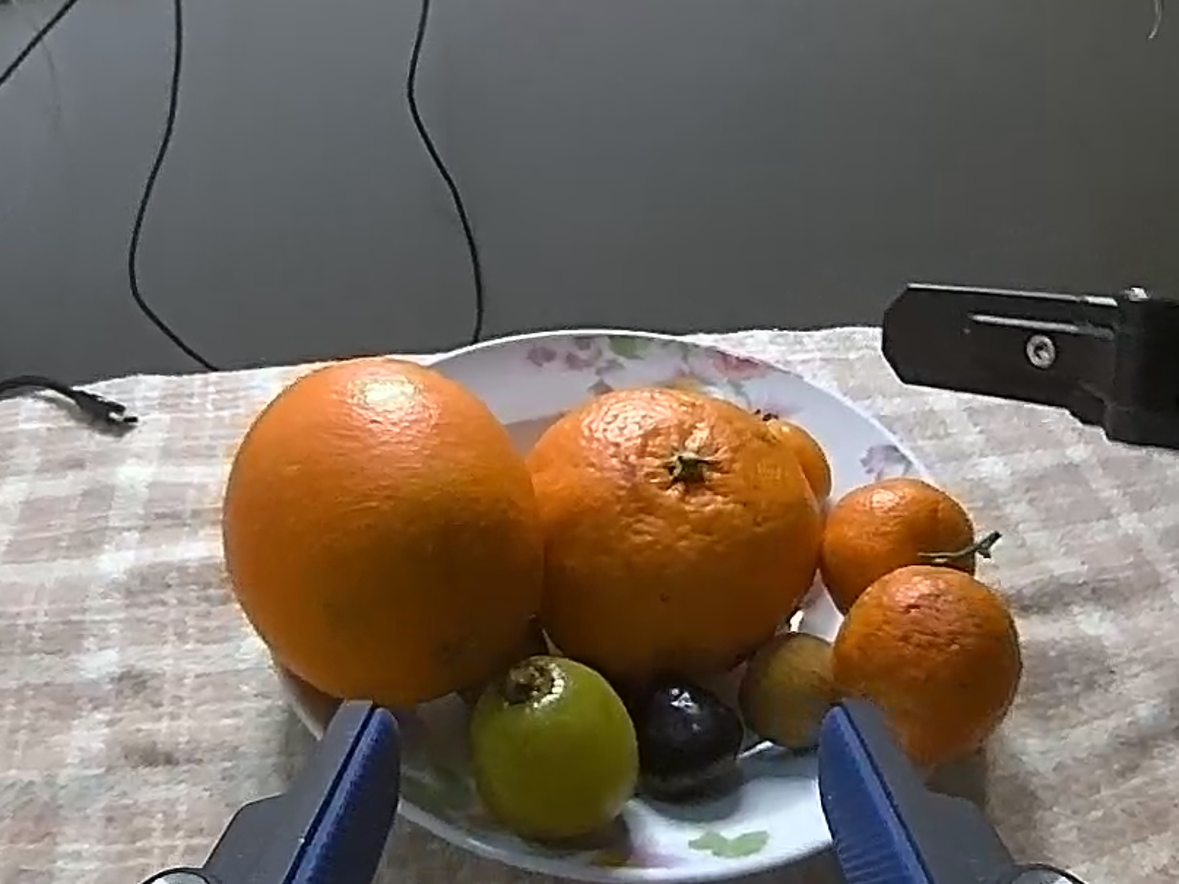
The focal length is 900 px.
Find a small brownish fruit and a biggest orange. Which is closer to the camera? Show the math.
Small brownish fruit: at (785, 687), depth: about 18.7 cm
Biggest orange: at (382, 528), depth: about 15.2 cm
Comparison: 15.2 < 18.7
Closer: biggest orange
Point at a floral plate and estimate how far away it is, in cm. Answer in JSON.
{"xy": [713, 852], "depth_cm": 16.1}
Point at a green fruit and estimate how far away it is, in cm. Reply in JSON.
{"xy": [555, 745], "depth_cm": 15.7}
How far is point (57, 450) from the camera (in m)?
0.274
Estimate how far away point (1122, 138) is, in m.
0.662
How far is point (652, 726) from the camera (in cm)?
18.2
